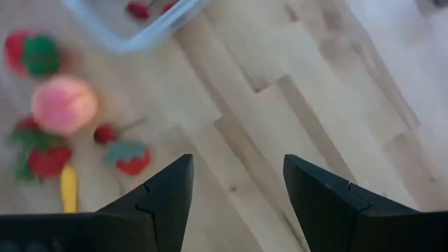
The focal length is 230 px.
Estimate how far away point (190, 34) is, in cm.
24.9
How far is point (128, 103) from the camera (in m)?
0.245
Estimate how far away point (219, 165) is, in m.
0.250
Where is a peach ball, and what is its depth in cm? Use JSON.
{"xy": [63, 105], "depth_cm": 20.1}
